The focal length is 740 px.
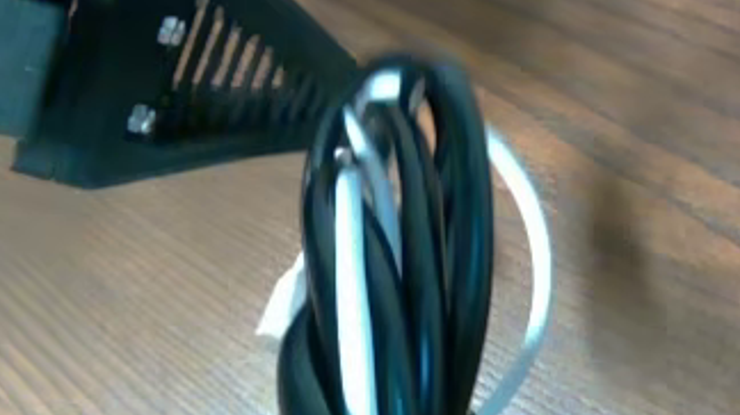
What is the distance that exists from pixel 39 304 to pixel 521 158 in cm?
22.5

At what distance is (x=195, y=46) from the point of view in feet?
0.56

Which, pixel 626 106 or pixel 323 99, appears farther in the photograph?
pixel 626 106

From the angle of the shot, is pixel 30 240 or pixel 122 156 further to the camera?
pixel 30 240

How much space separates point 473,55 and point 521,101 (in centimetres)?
2.6

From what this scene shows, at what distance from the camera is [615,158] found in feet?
0.80

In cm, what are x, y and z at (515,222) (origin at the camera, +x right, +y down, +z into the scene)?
(4.9, 0.5, 25.3)

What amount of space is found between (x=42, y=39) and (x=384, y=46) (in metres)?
0.17

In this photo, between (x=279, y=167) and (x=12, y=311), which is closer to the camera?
(x=279, y=167)

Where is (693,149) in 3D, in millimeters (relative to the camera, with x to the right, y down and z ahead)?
(102, -18, 235)

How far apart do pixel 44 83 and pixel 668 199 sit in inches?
7.21

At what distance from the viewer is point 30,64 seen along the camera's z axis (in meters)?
0.14

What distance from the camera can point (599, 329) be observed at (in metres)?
0.23

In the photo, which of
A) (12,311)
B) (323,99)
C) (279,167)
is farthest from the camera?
(12,311)

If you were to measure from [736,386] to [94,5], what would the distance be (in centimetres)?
19.9

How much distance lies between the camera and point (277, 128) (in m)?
0.19

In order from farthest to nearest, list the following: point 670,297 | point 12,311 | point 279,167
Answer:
point 12,311, point 279,167, point 670,297

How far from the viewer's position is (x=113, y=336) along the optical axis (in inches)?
12.33

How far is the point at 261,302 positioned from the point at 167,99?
13.2 cm

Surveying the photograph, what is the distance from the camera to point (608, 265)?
23.8 cm

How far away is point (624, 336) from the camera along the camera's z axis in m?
0.23

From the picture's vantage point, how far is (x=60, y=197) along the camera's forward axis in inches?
13.48

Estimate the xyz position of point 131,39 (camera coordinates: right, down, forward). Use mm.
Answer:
(-50, -35, 156)
